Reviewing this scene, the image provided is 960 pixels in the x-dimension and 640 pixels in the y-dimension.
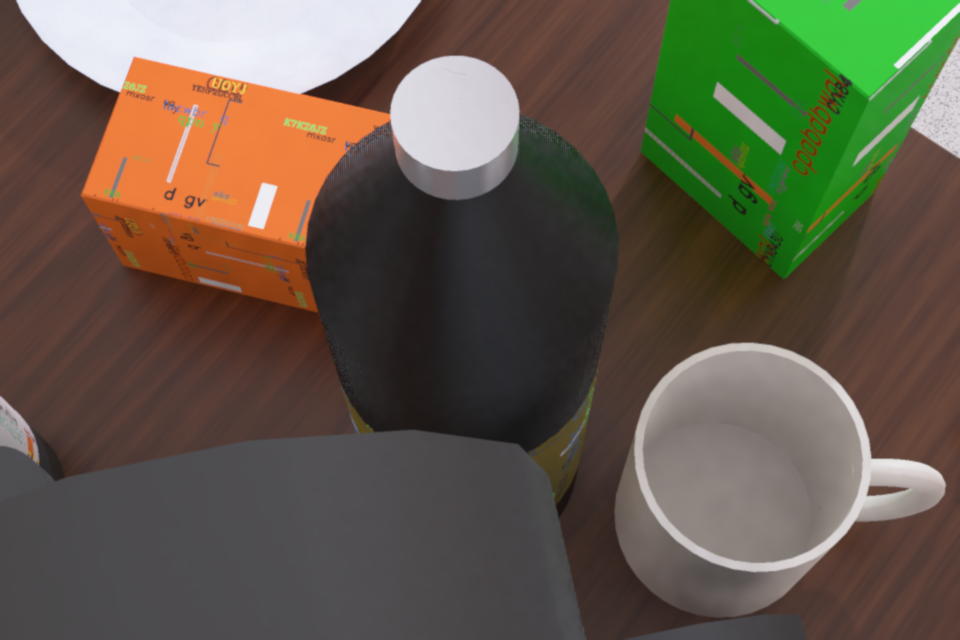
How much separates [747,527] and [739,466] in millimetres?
26

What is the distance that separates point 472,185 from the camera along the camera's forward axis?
36.2 centimetres

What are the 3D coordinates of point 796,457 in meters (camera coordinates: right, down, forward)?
(0.130, 0.057, 0.635)

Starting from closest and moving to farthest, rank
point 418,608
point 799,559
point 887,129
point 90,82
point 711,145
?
1. point 418,608
2. point 799,559
3. point 887,129
4. point 711,145
5. point 90,82

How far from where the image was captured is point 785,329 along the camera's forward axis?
669 mm

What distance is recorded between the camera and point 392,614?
0.206m

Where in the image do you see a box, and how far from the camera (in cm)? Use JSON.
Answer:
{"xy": [218, 178], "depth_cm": 61.3}

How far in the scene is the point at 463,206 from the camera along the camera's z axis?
0.371m

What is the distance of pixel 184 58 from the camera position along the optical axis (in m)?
0.707

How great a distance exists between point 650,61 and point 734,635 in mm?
319

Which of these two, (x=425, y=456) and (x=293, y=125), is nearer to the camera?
(x=425, y=456)

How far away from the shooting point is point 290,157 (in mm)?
616

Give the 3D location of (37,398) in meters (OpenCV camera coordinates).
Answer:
(-0.190, 0.034, 0.662)

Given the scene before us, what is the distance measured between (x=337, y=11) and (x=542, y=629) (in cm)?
53.2

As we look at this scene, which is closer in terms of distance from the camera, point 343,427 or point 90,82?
point 343,427

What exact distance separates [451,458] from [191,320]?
467 mm

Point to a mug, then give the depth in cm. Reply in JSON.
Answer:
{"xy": [750, 479], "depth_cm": 64.2}

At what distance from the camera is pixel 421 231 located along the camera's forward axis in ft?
1.253

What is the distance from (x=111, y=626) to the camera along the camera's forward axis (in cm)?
20.0
